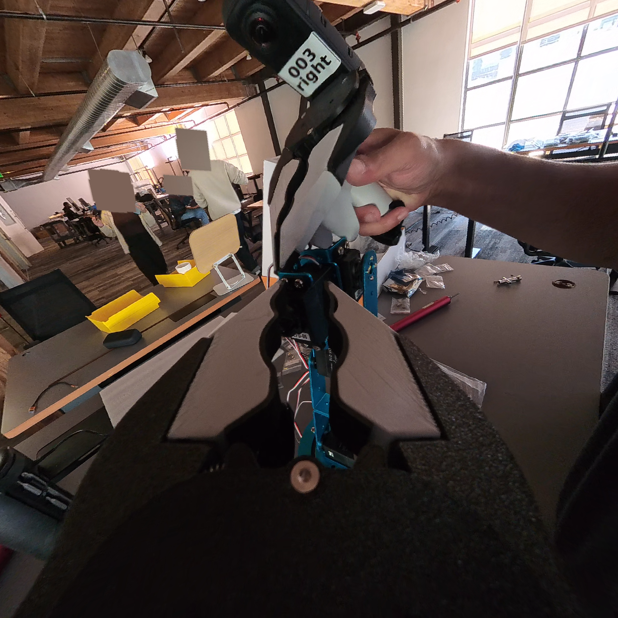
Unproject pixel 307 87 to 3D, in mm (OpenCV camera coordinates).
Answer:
(-1, -175, 205)

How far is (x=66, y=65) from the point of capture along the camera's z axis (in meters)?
4.534

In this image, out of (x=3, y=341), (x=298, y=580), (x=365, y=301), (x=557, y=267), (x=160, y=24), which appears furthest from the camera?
(x=160, y=24)

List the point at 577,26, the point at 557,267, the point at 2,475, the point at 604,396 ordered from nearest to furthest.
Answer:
the point at 2,475 < the point at 604,396 < the point at 557,267 < the point at 577,26

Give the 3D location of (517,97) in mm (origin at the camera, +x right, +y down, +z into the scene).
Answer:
(3611, -3667, 4499)

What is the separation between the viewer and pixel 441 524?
0.148 ft

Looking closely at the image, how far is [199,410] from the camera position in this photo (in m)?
0.068

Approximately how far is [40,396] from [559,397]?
64.13 inches

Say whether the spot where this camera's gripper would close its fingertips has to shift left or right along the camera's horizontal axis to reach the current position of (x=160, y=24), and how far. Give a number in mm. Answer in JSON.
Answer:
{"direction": "left", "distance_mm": 1721}

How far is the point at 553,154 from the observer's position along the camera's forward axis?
118.32 inches

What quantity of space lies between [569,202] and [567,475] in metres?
0.283

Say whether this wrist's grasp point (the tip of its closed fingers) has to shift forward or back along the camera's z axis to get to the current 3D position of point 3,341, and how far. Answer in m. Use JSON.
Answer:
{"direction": "forward", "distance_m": 1.745}

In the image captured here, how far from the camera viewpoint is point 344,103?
0.570 feet

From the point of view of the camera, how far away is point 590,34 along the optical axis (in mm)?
3727

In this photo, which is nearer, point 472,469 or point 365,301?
point 472,469

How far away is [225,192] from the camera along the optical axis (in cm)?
216.7

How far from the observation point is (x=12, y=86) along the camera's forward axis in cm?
446.9

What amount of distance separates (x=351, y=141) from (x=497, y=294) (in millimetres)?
548

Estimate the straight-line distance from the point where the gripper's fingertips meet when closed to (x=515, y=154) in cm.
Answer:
26.5

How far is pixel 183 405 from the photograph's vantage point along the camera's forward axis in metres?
0.070

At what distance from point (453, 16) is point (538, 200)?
660.9 centimetres

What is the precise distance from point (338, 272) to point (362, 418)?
0.112 metres

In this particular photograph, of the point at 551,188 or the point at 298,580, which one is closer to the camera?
the point at 298,580

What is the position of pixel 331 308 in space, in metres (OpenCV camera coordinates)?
(0.011, 0.000, 0.122)

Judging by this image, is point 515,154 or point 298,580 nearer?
point 298,580

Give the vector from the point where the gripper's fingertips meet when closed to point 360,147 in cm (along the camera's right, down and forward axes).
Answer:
(4.2, -11.6, 5.7)
